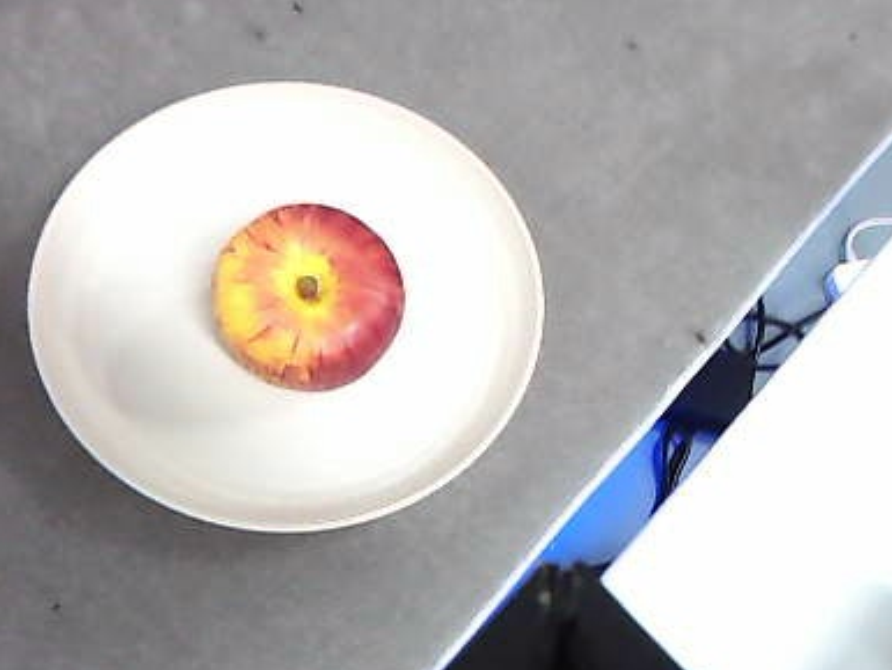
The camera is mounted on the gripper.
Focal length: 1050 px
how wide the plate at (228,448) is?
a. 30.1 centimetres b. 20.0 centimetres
b.
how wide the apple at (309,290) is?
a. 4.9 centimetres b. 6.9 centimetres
b.
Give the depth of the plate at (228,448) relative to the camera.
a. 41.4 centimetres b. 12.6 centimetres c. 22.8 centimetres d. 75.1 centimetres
a.
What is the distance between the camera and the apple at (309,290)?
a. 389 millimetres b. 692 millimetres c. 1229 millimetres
a.
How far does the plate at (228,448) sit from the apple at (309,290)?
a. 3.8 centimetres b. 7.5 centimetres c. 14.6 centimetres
b.
